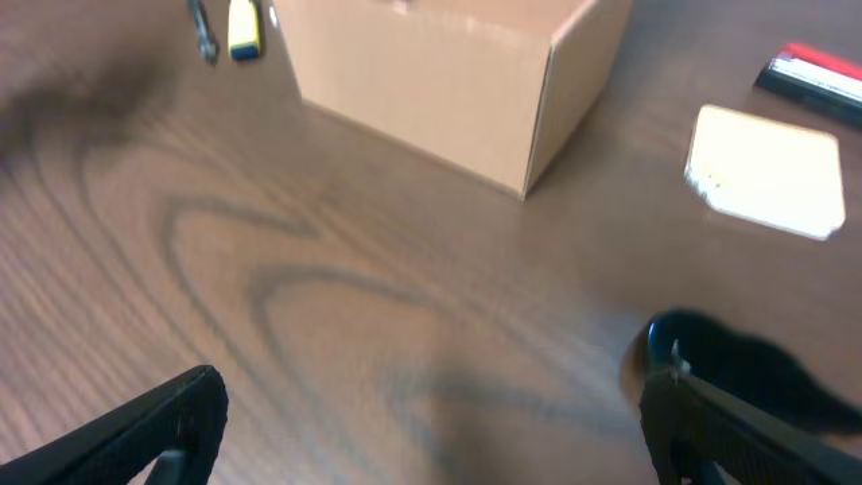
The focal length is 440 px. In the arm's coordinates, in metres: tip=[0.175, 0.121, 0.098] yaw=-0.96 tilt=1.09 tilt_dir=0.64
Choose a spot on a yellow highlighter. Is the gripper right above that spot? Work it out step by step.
Yellow highlighter: at (244, 28)
Going straight down, the gripper lands: below the picture
Error right in the picture ≈ -0.169 m
Error up in the picture ≈ 0.351 m
Picture right, in the arm's axes = (cos(yaw), sin(yaw)) = (cos(-0.96), sin(-0.96)) = (0.574, -0.819)
Picture up, in the arm's axes = (-sin(yaw), cos(yaw)) = (0.819, 0.574)
Move = error right * picture right + error up * picture up = -0.169 * (0.574, -0.819) + 0.351 * (0.819, 0.574) = (0.190, 0.340) m
Target = tip + move = (0.175, 0.121) + (0.190, 0.340) = (0.365, 0.461) m
Length of the move = sqrt(0.190^2 + 0.340^2) = 0.389 m
Lined up (within 0.02 m)? 0.389 >= 0.02, so no
